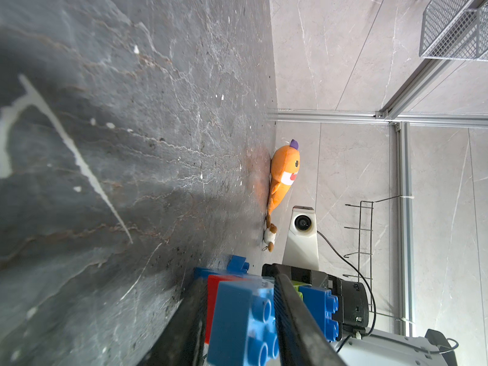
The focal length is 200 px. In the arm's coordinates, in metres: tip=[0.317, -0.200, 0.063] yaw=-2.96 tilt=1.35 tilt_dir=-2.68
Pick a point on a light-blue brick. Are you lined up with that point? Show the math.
Light-blue brick: at (240, 319)
Where the gripper would land if lowered straight down: (144, 274)
Offset right in the image ≈ -0.016 m, ignoring height (the point only appears right of the landing spot because of the viewpoint)
Offset up in the image ≈ 0.001 m
Image right, in the arm's axes = (cos(yaw), sin(yaw)) = (cos(-2.96), sin(-2.96)) = (-0.984, -0.181)
Image up, in the arm's axes = (-sin(yaw), cos(yaw)) = (0.181, -0.984)
Move = offset right × image right + offset up × image up = -0.016 × (-0.984, -0.181) + 0.001 × (0.181, -0.984) = (0.016, 0.002) m
Goal = tip + move = (0.317, -0.200) + (0.016, 0.002) = (0.333, -0.198) m
Distance to move = √(0.016² + 0.002²) = 0.016 m
Lined up (within 0.02 m)? 0.016 < 0.02, so yes
